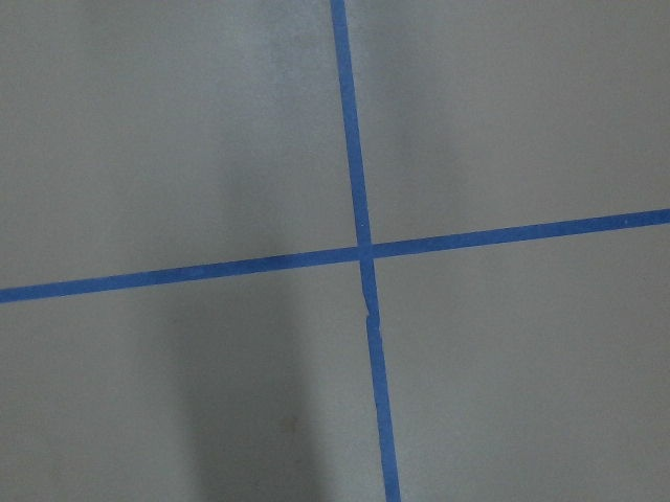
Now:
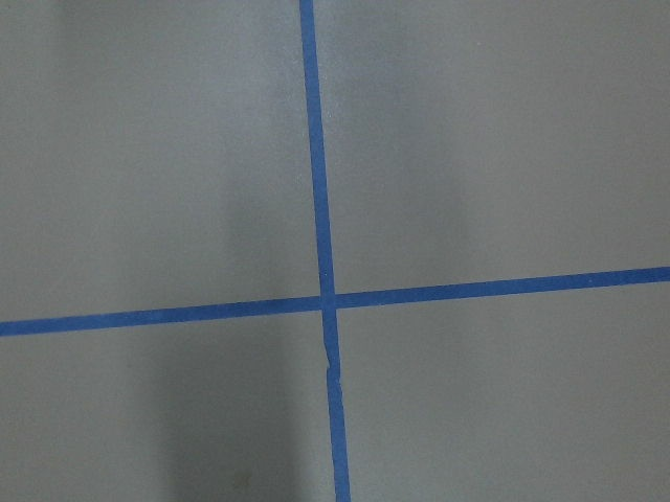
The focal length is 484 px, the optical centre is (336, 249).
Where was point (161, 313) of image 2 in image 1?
[202, 268]
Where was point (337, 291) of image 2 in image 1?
[374, 241]
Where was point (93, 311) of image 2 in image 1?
[136, 269]
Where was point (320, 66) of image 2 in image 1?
[348, 14]
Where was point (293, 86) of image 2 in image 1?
[321, 36]
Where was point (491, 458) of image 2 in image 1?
[529, 397]
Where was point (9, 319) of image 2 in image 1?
[55, 279]
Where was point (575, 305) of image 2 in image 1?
[610, 247]
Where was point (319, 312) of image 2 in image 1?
[357, 262]
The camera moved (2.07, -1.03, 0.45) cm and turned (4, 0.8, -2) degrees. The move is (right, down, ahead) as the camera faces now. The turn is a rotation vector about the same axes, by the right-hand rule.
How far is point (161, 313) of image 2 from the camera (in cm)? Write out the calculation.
In image 1: (202, 268)
Lens distortion: small
With the camera's turn undone = (202, 268) rotated by (-4, -0.8, 2) degrees = (193, 297)
Disparity in x = 193 − 161 = 32 px
Pixels from centre = 193 − 336 = -143 px
Depth = (focal length × move right − pixels from centre × move ahead) / disparity = (484 × 2.07 − (-143) × 0.45) / 32 = (1001.88 − (-64.35)) / 32 = 1066.23 / 32 = 33.3 cm
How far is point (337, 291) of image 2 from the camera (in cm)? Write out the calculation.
In image 1: (374, 241)
Lens distortion: small
With the camera's turn undone = (374, 241) rotated by (-4, -0.8, 2) degrees = (367, 276)
Disparity in x = 367 − 337 = 30 px
Pixels from centre = 367 − 336 = 31 px
Depth = (focal length × move right − pixels from centre × move ahead) / disparity = (484 × 2.07 − 31 × 0.45) / 30 = (1001.88 − 13.95) / 30 = 987.93 / 30 = 32.9 cm
